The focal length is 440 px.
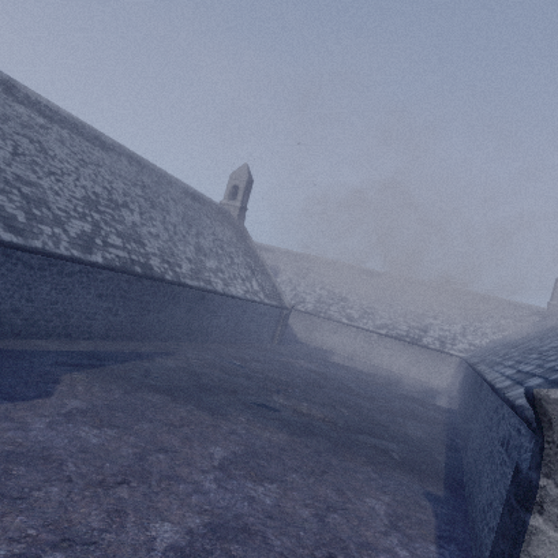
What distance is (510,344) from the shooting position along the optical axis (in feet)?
78.7

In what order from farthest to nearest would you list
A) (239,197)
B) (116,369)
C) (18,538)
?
1. (239,197)
2. (116,369)
3. (18,538)

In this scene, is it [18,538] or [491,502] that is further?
[491,502]

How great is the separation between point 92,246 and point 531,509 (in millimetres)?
15059

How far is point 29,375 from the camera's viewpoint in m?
10.1

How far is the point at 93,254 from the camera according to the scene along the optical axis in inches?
598

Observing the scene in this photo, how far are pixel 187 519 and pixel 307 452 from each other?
494 cm

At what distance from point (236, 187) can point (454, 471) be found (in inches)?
1099

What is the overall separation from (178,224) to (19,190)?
10.4 m

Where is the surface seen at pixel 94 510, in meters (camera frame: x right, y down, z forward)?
(-2.50, 3.14, 5.62)

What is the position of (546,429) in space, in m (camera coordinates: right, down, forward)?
(2.16, 1.23, 3.63)

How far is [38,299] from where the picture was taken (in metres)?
13.4

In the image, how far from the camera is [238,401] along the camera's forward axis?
13335mm

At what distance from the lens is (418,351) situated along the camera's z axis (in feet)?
125

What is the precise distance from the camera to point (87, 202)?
1706 cm

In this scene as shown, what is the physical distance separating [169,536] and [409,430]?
12.8m

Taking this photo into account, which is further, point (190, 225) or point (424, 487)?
point (190, 225)

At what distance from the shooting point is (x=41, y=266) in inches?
523

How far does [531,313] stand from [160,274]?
35.7m

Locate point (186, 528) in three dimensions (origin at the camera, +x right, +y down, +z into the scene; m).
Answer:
(-1.30, 3.49, 5.86)

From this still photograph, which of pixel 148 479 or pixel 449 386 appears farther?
pixel 449 386

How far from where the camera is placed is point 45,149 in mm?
16869

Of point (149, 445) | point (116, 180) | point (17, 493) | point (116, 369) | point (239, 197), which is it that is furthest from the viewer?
point (239, 197)
